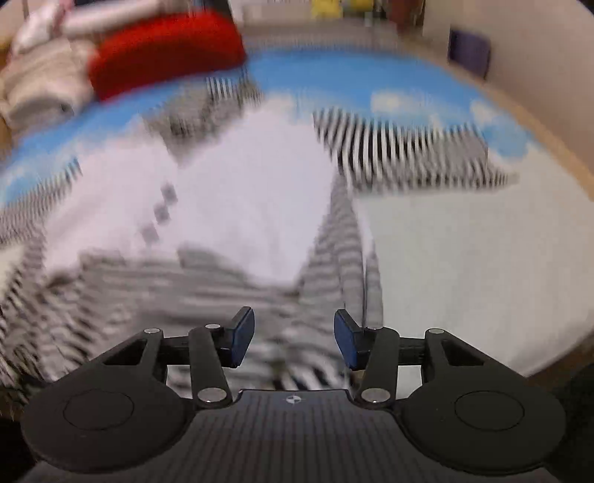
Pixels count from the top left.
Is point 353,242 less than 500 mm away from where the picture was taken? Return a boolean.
True

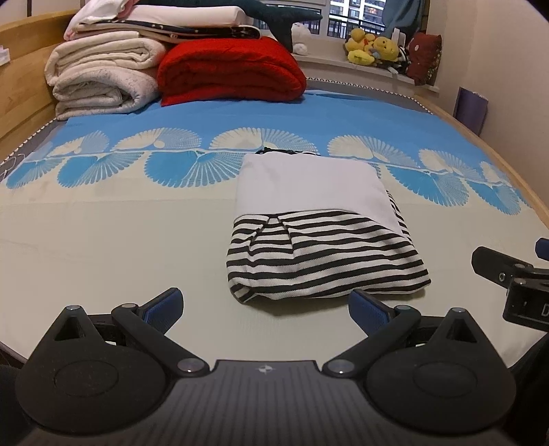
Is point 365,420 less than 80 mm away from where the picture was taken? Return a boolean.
True

